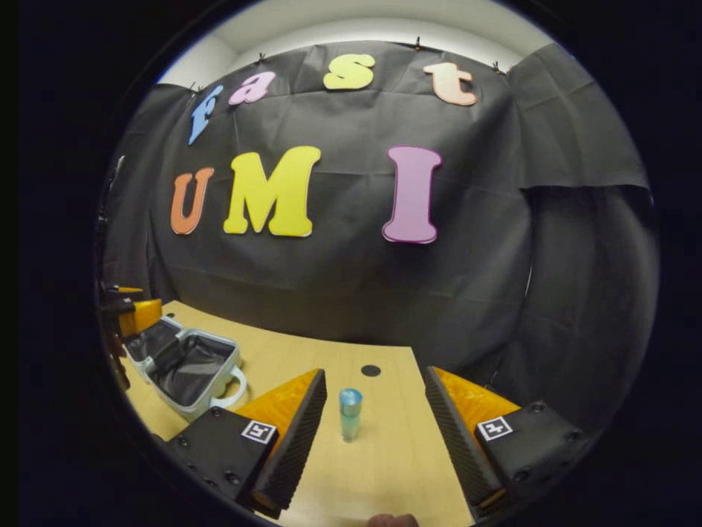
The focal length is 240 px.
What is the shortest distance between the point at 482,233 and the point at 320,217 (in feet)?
1.718

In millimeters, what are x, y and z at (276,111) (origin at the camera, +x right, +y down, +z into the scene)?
(-287, -647, 710)

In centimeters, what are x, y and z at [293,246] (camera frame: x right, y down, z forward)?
(-18.4, -6.5, 76.2)

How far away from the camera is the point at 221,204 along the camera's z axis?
794 millimetres

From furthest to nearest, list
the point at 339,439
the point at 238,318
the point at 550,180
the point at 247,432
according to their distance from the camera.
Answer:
the point at 238,318 → the point at 550,180 → the point at 339,439 → the point at 247,432

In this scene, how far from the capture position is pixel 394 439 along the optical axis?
0.372 m

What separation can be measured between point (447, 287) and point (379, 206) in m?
0.362

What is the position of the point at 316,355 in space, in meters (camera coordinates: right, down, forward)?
(-0.111, 0.321, 0.706)

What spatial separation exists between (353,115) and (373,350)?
90.0cm

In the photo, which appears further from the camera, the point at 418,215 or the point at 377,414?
the point at 418,215

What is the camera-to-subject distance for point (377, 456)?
324 mm

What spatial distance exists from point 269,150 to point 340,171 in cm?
28.2

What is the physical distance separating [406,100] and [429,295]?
0.773 metres

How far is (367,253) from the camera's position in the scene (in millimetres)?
730

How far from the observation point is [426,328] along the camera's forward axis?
2.510ft

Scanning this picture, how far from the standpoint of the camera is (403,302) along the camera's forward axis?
2.483ft

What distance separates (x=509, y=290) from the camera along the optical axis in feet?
2.445

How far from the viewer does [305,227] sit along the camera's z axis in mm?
751

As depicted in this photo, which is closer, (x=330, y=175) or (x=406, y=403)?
(x=406, y=403)

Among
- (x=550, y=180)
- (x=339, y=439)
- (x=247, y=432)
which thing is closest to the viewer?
(x=247, y=432)

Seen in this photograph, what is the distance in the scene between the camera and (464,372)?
810 millimetres

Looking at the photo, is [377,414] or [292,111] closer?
[377,414]

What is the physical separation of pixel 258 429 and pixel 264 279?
2.528 ft
